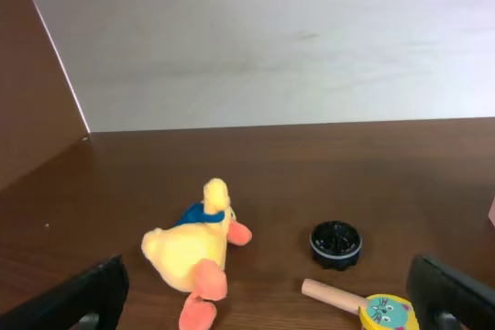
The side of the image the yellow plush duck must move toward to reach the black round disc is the right.
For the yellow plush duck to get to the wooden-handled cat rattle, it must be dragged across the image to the right.
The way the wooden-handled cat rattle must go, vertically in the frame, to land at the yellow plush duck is up.
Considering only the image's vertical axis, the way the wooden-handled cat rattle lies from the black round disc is down.
